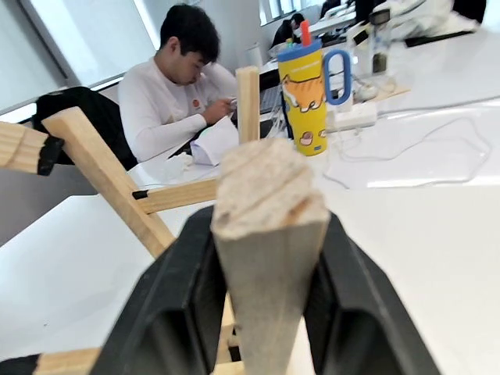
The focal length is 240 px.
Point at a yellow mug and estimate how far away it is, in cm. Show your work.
Location: (302, 73)
Edge pixels: (311, 44), (325, 149)
Apparent size = sqrt((325 - 311)^2 + (149 - 44)^2) = 106 px
True size ≈ 20.5 cm
Distance = focal length * true size / apparent size = 240 * 20.5 / 106 = 46.4 cm
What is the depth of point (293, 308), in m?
0.074
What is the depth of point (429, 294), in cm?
23.5
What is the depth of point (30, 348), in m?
0.328
